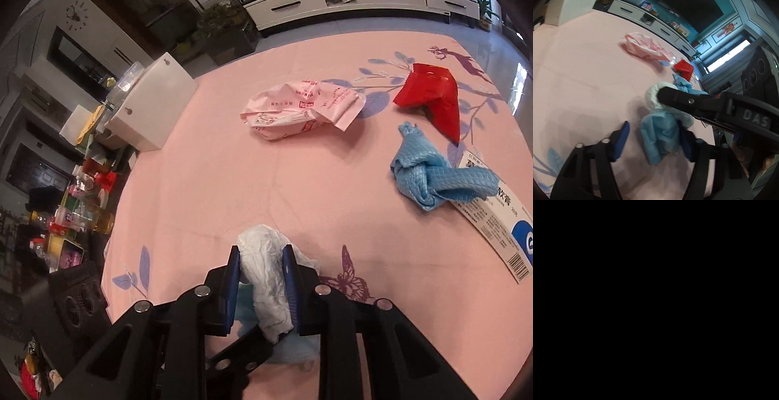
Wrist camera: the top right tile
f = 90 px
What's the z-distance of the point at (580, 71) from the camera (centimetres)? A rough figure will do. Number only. 11
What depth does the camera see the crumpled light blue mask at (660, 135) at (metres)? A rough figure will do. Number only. 0.10
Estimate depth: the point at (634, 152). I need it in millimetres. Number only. 116
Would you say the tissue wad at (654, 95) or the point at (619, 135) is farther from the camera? tissue wad at (654, 95)
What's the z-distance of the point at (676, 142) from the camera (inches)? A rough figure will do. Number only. 4
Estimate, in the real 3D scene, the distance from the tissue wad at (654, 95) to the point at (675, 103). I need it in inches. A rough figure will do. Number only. 1
